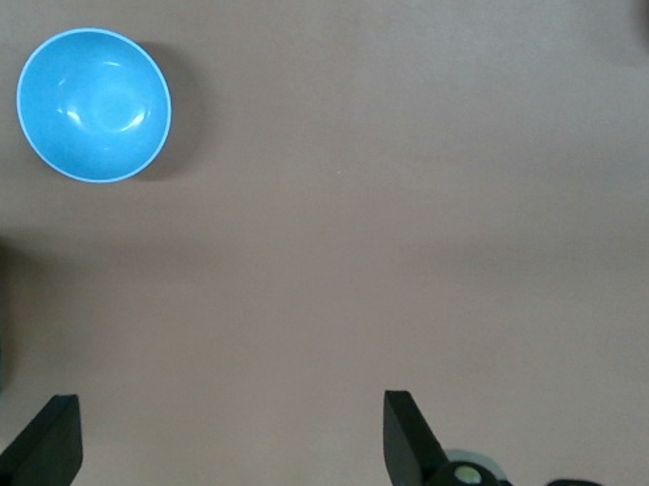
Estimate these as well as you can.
1. The blue bowl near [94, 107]: how do the jaws need to move on all three axes to get there?
15.8 cm left, then 13.1 cm up, then 34.4 cm forward
